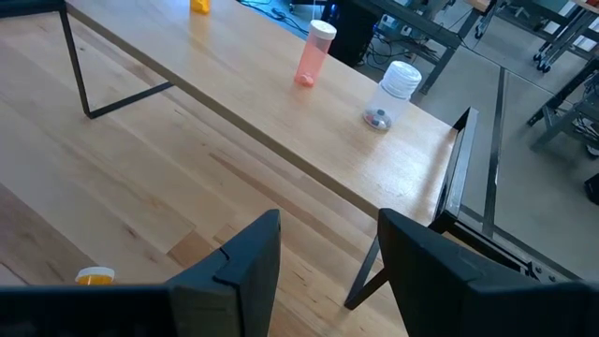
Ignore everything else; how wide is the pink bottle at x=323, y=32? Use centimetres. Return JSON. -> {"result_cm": 2.3}
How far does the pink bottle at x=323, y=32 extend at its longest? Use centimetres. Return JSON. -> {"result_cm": 6.3}
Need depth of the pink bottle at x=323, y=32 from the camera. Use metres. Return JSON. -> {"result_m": 0.282}
